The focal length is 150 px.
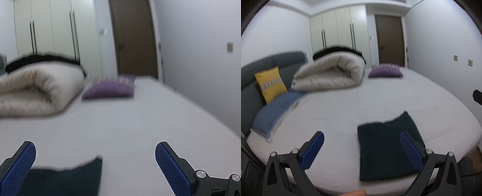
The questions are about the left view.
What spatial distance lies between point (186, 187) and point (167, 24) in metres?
2.603

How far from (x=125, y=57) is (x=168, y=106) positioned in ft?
6.680

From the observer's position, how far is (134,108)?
3.048 ft

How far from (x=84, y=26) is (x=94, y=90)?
54.72 inches

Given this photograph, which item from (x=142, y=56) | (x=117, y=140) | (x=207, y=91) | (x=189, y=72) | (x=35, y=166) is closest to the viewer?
(x=35, y=166)

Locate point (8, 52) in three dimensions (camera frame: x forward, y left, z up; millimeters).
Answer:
(1692, 1708, 739)

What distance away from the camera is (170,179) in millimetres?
87

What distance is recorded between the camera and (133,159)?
505mm

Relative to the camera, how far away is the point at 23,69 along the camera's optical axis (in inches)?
33.90

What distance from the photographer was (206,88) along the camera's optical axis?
1.566 m

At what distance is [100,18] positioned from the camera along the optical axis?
2.407 meters

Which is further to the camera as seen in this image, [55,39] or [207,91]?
[55,39]

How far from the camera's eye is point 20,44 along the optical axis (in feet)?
6.329

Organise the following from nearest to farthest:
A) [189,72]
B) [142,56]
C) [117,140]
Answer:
[117,140], [189,72], [142,56]

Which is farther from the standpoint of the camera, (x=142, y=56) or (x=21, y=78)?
(x=142, y=56)

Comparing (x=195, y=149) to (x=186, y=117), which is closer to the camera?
(x=195, y=149)

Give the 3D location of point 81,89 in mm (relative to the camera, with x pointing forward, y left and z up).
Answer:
(1301, 356, 78)

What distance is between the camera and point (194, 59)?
1727 mm

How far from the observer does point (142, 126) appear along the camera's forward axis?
721mm

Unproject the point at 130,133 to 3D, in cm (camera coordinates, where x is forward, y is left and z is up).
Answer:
(66.5, -4.8, -16.5)

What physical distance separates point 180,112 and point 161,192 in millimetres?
555

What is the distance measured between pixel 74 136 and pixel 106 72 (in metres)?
2.200

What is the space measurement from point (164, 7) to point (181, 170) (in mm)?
2665
